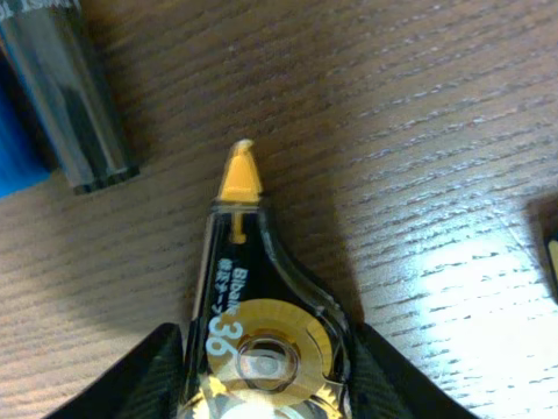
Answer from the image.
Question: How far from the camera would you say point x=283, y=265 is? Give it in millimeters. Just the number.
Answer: 80

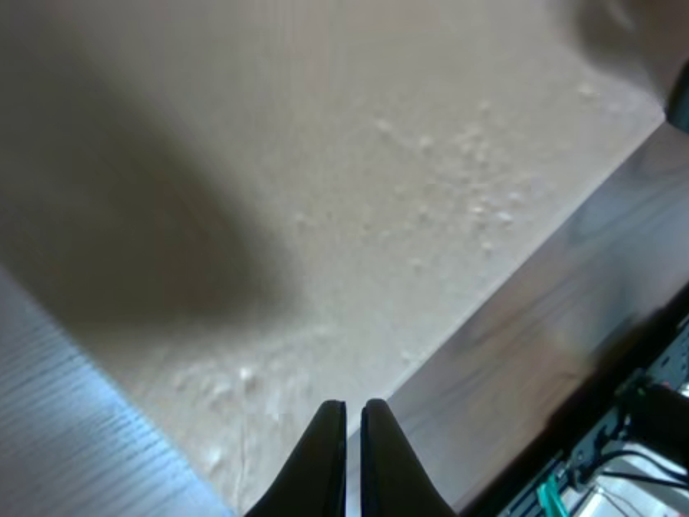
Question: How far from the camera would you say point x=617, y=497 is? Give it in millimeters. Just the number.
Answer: 468

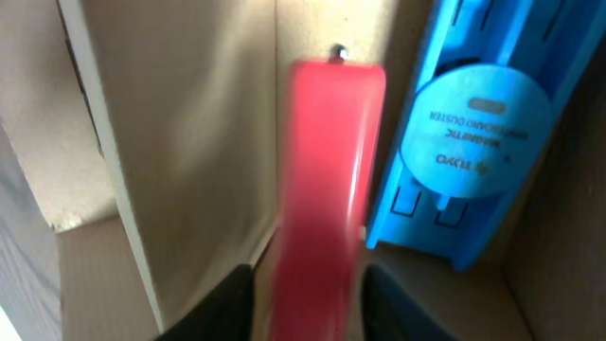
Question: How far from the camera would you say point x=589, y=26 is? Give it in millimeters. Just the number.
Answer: 98

